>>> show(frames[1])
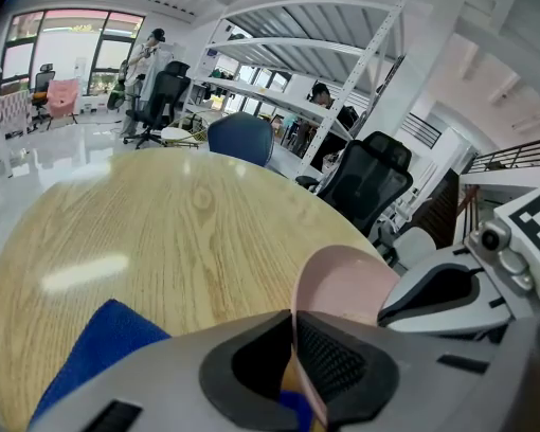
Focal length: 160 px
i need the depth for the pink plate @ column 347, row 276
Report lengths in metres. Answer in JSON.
{"value_m": 0.182}

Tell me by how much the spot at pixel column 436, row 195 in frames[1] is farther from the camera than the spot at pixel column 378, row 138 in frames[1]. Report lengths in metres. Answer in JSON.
{"value_m": 1.036}

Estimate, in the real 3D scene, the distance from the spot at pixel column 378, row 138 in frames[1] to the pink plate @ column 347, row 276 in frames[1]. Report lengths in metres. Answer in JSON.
{"value_m": 1.145}

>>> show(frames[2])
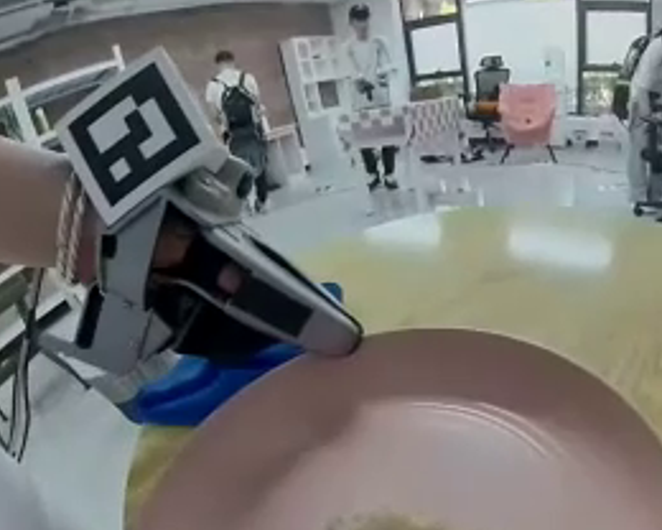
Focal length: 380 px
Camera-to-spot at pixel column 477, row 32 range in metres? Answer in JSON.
{"value_m": 4.841}

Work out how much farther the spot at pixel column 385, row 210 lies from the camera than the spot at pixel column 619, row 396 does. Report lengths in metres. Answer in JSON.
{"value_m": 3.327}

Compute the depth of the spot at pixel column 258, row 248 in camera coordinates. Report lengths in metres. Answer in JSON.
{"value_m": 0.233}

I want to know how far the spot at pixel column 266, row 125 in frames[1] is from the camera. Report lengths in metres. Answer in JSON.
{"value_m": 0.976}

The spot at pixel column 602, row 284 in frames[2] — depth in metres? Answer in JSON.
{"value_m": 0.283}

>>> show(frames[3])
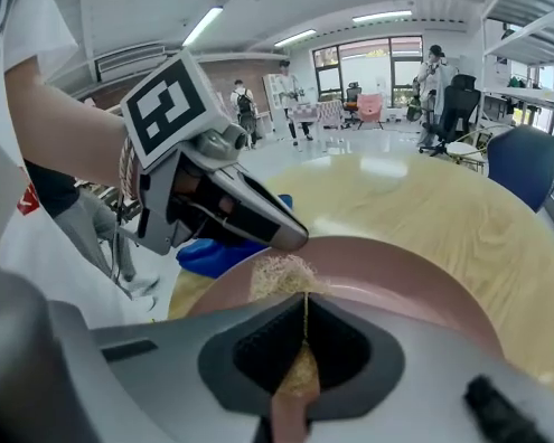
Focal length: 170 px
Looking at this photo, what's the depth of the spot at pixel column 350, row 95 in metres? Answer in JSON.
{"value_m": 4.064}

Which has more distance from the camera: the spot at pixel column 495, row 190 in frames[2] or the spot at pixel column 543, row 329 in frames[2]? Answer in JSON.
{"value": "spot at pixel column 495, row 190 in frames[2]"}

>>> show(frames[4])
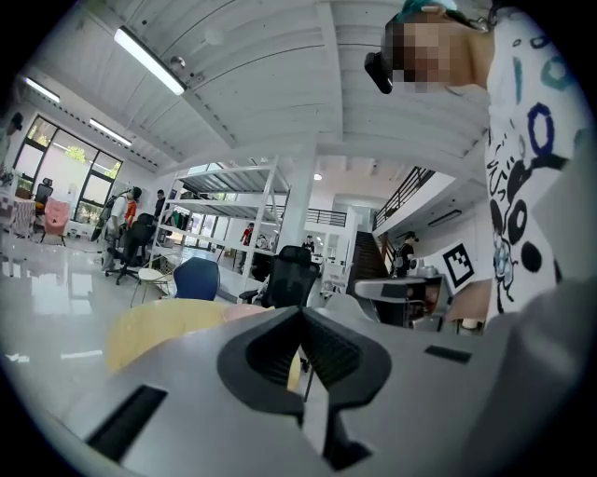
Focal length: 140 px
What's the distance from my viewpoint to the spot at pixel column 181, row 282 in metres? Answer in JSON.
{"value_m": 1.040}

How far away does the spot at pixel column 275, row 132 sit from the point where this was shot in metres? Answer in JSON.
{"value_m": 2.074}

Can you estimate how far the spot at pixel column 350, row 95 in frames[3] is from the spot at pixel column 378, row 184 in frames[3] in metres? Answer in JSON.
{"value_m": 5.730}

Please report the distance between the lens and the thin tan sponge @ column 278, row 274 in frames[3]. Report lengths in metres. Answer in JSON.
{"value_m": 0.132}

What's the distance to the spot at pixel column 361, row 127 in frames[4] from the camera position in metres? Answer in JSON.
{"value_m": 1.620}

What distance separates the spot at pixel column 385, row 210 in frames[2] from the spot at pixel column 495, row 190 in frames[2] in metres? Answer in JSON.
{"value_m": 1.030}

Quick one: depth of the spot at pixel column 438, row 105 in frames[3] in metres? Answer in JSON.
{"value_m": 1.224}

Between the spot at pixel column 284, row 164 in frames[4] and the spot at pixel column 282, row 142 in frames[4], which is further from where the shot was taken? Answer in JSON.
{"value": "spot at pixel column 284, row 164 in frames[4]"}

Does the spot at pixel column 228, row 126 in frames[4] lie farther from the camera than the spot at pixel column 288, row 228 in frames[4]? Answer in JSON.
{"value": true}

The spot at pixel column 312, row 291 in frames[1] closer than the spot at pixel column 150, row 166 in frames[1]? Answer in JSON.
{"value": true}

